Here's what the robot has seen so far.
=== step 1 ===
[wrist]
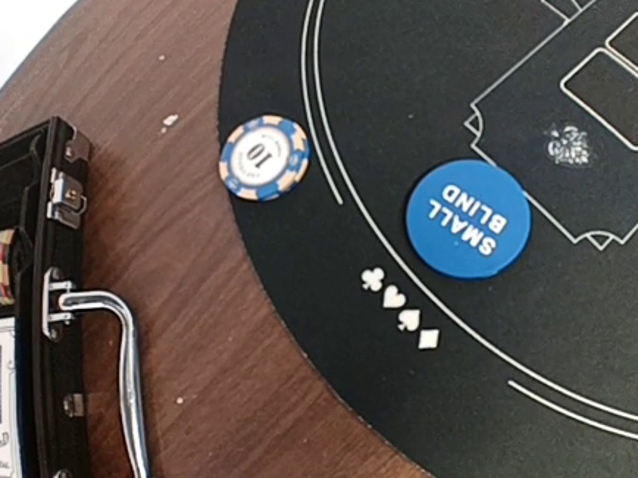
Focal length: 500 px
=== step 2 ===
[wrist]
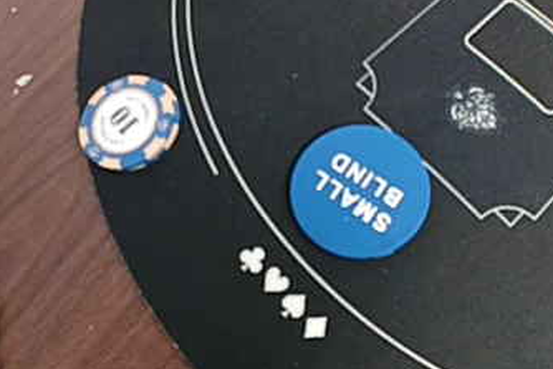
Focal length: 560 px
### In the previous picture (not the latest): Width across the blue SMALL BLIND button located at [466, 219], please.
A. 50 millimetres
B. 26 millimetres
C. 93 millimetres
A. 50 millimetres

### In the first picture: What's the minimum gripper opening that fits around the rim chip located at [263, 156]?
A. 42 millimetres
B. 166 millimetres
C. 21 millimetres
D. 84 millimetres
A. 42 millimetres

